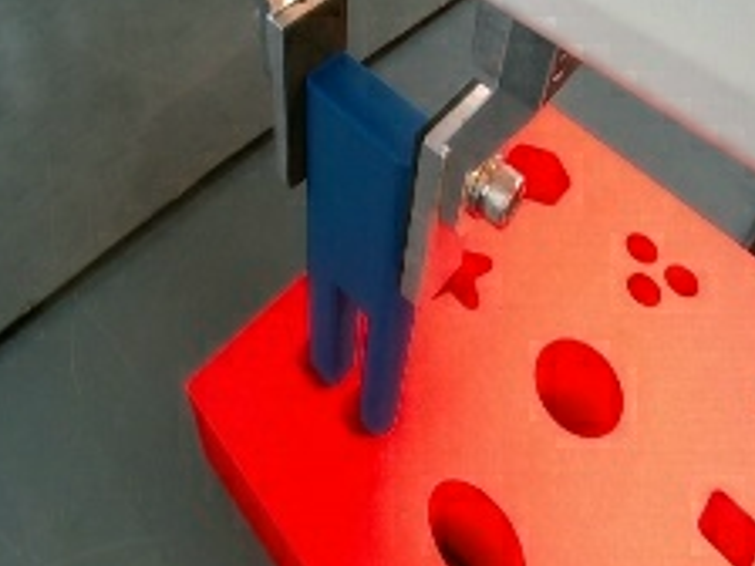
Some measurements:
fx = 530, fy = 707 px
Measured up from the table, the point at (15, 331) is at 0.0 cm.
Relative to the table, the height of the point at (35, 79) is 6.5 cm.
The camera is 23.1 cm above the table.
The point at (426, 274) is 13.1 cm above the table.
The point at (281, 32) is 16.0 cm above the table.
